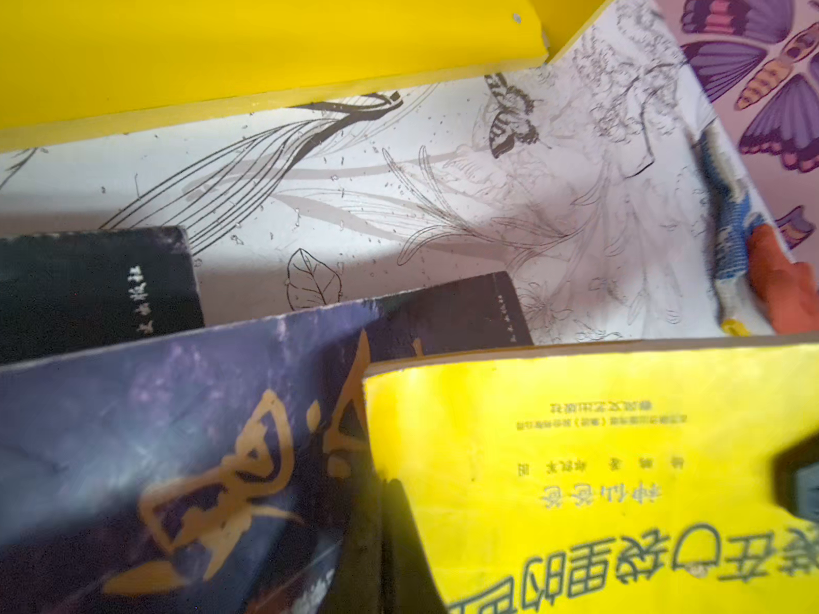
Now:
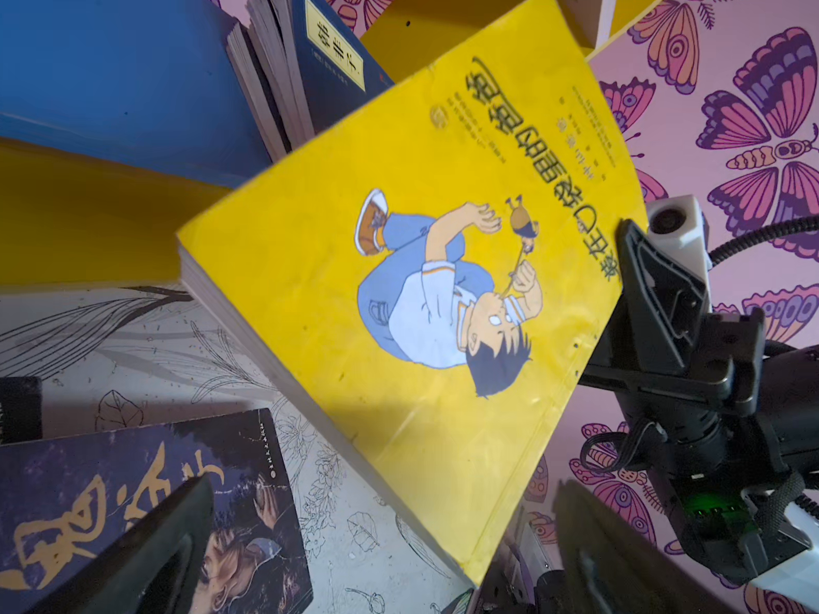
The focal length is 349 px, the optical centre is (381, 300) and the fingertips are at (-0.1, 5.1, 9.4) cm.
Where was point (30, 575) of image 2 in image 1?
[184, 563]
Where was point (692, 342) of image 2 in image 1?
out of view
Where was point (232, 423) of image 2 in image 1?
[459, 295]
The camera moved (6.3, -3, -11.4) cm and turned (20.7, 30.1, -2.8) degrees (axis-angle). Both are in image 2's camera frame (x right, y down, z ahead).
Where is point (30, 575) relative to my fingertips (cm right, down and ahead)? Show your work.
In image 1: (184, 563)
Lens distortion: small
Corrected for the turn = (184, 563) rotated by (-20.7, -30.1, 2.8) degrees = (-858, 1539)
Parallax in y = 1539 - 575 = 964 px
Pixels from centre = 1539 - 300 = 1239 px
Depth = (focal length · move down - pixels from centre · move ahead) / parallax = (349 · (-3) - 1239 · (-11.4)) / 964 = (-1047 - (-14124.6)) / 964 = 13077.6 / 964 = 13.6 cm
Right of the camera ≈ -13.8 cm
Down from the camera ≈ 10.2 cm
From the fingertips = (right, down, depth) - fingertips = (-13.8, 10.2, 13.6) - (-0.1, 5.1, 9.4) = (-13.7, 5.1, 4.2) cm
Would closing now pinch that exact spot? no
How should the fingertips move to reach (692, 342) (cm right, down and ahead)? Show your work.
In image 1: out of view, so can't triangulate
Depth by eye ≈ 19.7 cm
Right of the camera ≈ 17.7 cm
Down from the camera ≈ 2.2 cm
From the fingertips = (right, down, depth) - fingertips = (17.7, 2.2, 19.7) - (-0.1, 5.1, 9.4) = (17.8, -2.9, 10.3) cm
Would closing now pinch that exact spot? no
